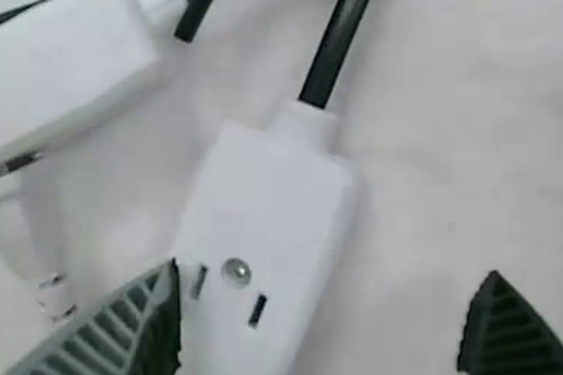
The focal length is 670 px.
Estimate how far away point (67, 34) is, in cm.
11.7
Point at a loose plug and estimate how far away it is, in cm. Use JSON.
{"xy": [27, 81], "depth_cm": 11.8}
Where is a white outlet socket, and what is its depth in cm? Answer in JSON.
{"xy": [262, 235], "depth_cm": 11.8}
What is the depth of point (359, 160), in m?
0.132
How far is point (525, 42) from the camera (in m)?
0.121
